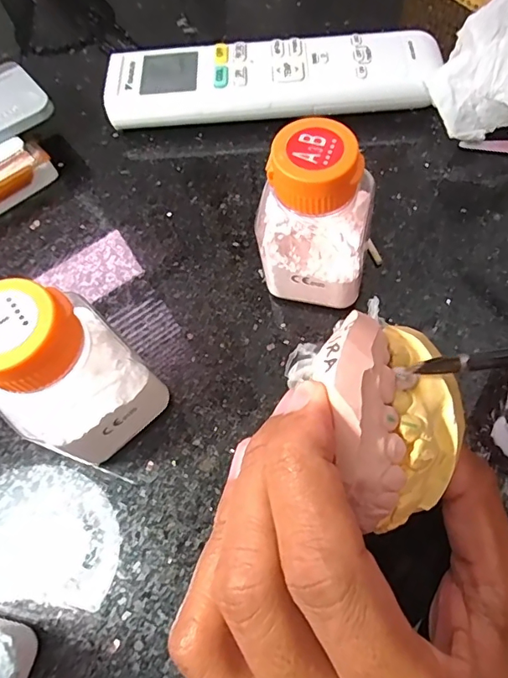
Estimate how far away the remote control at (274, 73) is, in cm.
25.5
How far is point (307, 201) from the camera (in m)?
0.169
